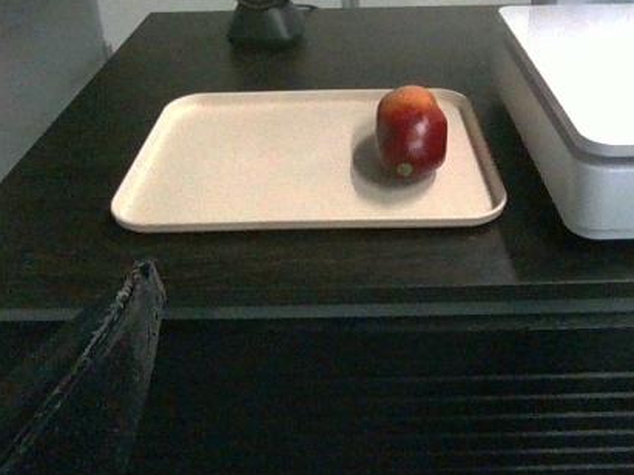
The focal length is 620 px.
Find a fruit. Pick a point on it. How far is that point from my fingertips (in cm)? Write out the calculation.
Where the fingertips would meet: pixel (411, 289), depth: about 10.0 cm
Fruit: pixel (409, 131), depth: about 48.0 cm
Forward = object depth - fingertip depth = 48.0 - 10.0 = 38.0 cm
Right of the fingertips: about 3.1 cm
Down from the fingertips: about -3.6 cm
Straight-line distance = sqrt(forward^2 + right^2 + down^2) = sqrt(38.0^2 + 3.1^2 + (-3.6)^2) = 38.3 cm
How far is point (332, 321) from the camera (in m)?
0.42
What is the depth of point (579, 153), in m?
0.40
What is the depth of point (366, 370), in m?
0.43
